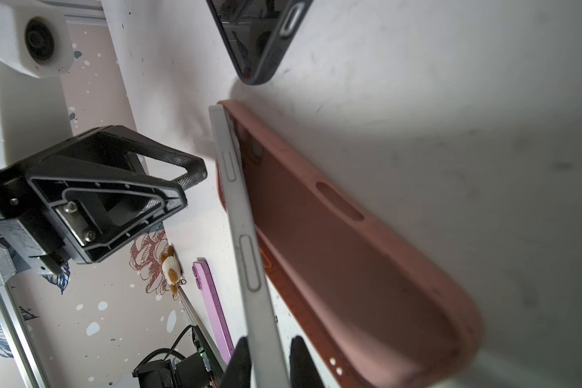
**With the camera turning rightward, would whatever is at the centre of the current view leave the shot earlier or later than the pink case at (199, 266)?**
Later

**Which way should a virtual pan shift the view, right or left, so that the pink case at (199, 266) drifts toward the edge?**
Right

